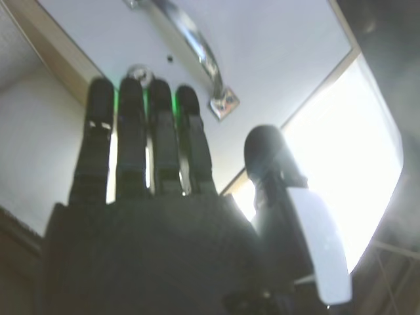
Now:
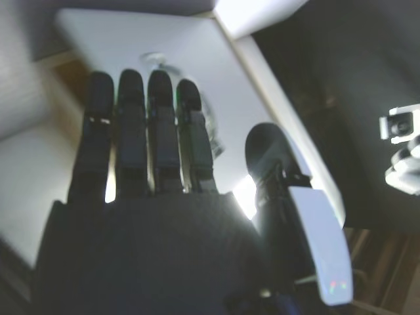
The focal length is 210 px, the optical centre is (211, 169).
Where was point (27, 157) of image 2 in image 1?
[22, 122]
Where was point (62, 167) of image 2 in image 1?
[66, 131]
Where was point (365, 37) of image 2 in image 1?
out of view
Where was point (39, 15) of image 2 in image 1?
out of view
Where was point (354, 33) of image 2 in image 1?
out of view
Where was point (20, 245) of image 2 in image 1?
[38, 227]
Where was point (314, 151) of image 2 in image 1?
[372, 81]
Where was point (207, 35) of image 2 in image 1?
out of view
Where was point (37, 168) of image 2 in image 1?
[37, 136]
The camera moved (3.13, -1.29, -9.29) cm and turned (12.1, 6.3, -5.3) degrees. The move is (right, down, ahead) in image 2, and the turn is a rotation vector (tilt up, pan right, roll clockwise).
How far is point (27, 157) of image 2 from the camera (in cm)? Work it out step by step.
Match in image 1: (22, 122)
Lens distortion: too large to triangulate
Depth ≈ 36.2 cm
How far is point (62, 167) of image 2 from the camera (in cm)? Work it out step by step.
Match in image 1: (66, 131)
Lens distortion: too large to triangulate
Depth ≈ 38.9 cm
